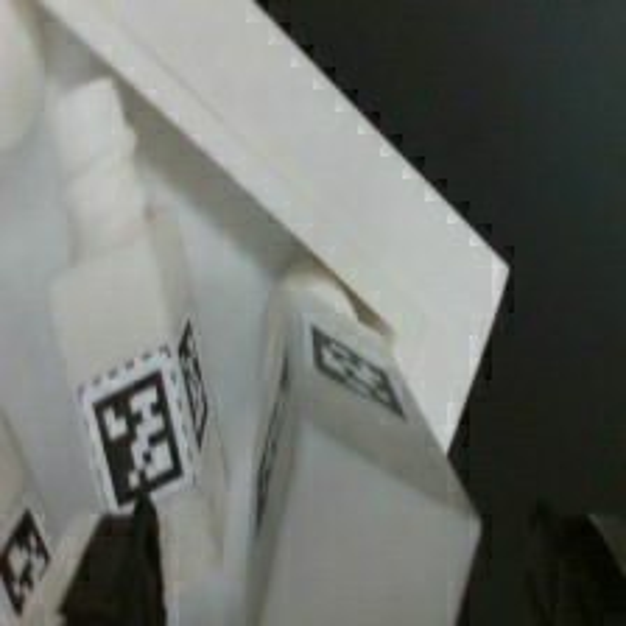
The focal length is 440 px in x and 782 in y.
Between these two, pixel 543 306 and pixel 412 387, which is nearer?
pixel 412 387

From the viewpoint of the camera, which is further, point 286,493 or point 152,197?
point 152,197

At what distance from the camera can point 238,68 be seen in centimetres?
12.3

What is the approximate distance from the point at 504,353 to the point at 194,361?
4.67 inches

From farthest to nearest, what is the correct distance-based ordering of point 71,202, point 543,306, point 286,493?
1. point 543,306
2. point 71,202
3. point 286,493

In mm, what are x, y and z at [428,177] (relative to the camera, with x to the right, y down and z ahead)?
(41, -27, 162)

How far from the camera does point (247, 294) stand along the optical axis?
15.9cm

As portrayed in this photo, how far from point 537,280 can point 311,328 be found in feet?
0.365

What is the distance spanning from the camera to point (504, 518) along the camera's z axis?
0.186 metres

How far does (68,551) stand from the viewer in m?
0.071

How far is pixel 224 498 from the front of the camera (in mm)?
158

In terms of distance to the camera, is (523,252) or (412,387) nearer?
(412,387)

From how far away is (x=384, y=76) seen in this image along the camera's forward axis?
0.155m

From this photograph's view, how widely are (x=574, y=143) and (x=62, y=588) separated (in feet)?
0.584

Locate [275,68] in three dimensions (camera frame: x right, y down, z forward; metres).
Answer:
(-0.012, -0.038, 0.124)

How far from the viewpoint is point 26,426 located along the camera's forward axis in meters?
0.158

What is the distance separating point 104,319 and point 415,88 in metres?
0.110

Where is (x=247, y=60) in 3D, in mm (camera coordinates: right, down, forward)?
(-20, -39, 123)

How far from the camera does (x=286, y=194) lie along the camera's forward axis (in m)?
0.130

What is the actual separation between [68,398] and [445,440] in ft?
0.432

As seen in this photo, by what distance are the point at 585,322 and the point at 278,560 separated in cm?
15.8

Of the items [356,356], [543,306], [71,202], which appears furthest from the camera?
[543,306]

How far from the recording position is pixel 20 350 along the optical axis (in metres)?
0.154
